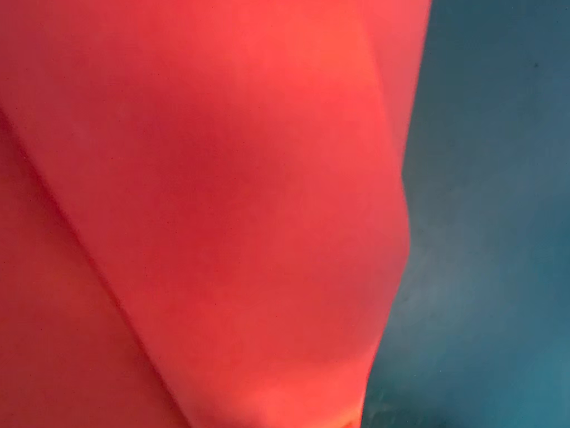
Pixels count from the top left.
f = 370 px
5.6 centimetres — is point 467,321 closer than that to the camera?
Nope
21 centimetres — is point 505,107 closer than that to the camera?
Yep
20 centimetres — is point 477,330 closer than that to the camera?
Yep
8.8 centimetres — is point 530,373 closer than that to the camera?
Nope
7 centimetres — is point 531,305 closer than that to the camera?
Nope
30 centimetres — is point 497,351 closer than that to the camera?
Yep
